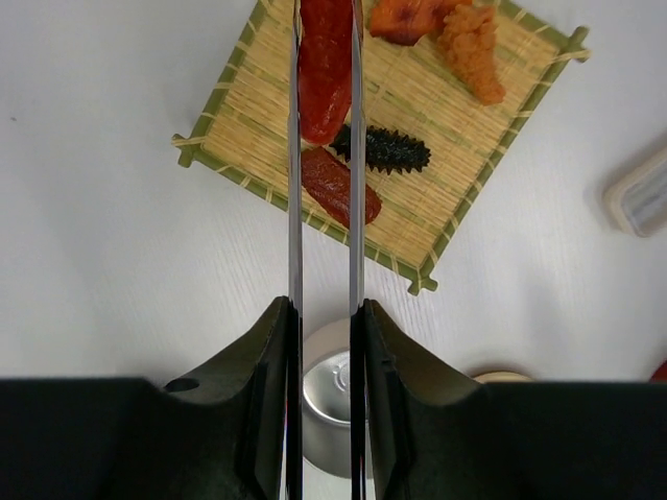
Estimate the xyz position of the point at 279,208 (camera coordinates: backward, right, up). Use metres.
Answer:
(-0.322, -0.043, 0.033)

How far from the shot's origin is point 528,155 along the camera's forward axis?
0.322 m

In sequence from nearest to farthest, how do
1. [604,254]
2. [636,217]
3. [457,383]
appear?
[457,383] < [636,217] < [604,254]

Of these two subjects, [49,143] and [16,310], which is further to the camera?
[16,310]

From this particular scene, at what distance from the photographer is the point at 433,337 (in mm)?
358

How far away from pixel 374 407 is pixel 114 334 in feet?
1.036

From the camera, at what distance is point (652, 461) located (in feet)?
0.100

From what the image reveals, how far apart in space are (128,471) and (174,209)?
30.9 centimetres

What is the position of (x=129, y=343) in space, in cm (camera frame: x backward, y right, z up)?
(-34.4, -17.3, -8.0)

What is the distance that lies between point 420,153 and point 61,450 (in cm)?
29.8

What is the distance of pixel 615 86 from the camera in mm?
312

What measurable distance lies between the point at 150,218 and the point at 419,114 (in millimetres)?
222

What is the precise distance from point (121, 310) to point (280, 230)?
0.149 metres

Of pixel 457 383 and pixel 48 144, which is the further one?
pixel 48 144

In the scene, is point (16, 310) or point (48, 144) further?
point (16, 310)

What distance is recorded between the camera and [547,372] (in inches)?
14.68

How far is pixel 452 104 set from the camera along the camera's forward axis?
1.003 ft

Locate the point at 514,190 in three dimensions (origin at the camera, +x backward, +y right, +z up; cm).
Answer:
(-32.9, 14.7, 4.8)

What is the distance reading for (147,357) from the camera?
1.141ft

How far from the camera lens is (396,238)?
0.323m

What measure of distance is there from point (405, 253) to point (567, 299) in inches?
6.25

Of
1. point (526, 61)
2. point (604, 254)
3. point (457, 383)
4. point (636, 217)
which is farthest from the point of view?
point (604, 254)

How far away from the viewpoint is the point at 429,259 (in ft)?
1.048
